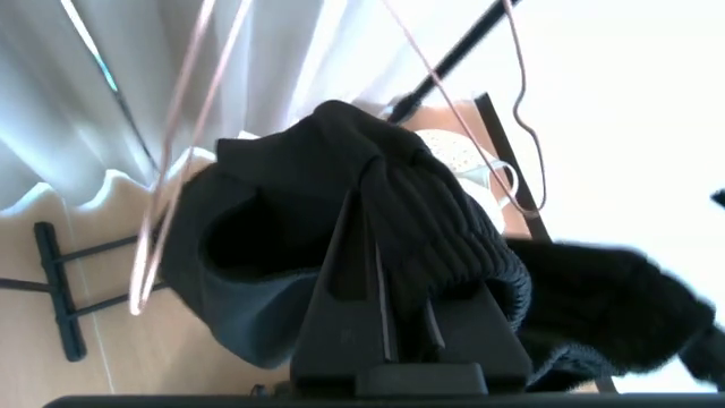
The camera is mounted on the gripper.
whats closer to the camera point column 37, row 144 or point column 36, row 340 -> Looks like point column 37, row 144.
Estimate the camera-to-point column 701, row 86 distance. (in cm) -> The depth is 103.2 cm.
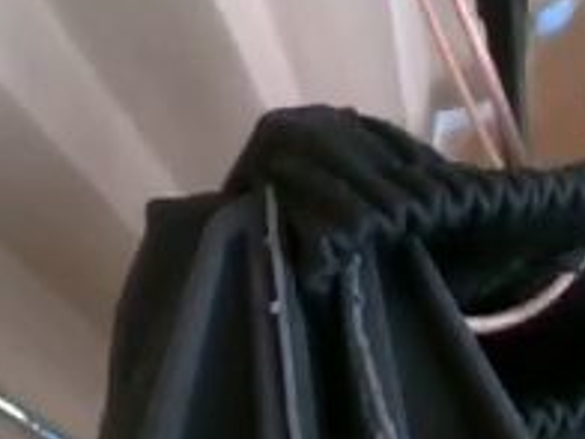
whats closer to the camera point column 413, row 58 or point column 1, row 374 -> Looks like point column 1, row 374.
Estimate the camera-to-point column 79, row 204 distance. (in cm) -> The depth is 84.2 cm.
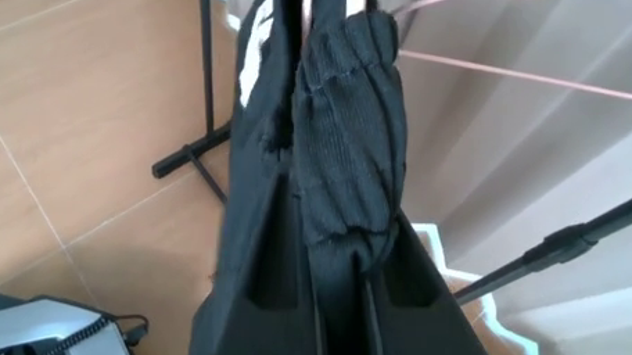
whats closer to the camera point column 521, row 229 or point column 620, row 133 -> Looks like point column 620, row 133.
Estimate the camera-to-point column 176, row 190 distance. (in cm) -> The depth is 126.0 cm.
